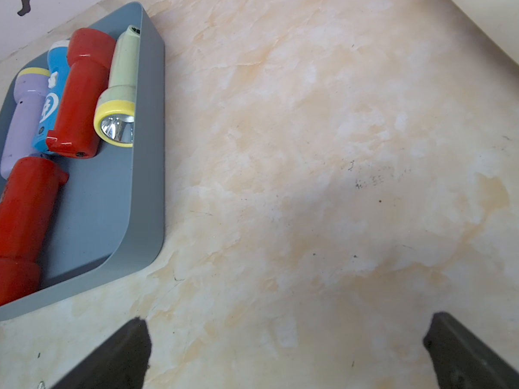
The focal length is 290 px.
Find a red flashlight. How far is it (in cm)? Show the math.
Position in the image: (71, 139)
Edges: (68, 156), (98, 30)
Size in pixels = √((98 - 68)² + (156 - 30)²) = 130 px
Actual size ≈ 12.6 cm
Distance = focal length · actual size / size in pixels = 290 · 12.6 / 130 = 28.1 cm
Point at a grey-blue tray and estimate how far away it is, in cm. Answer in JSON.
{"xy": [105, 236], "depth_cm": 24.6}
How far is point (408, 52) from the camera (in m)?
0.22
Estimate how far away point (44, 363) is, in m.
0.22
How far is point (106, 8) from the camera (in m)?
0.45
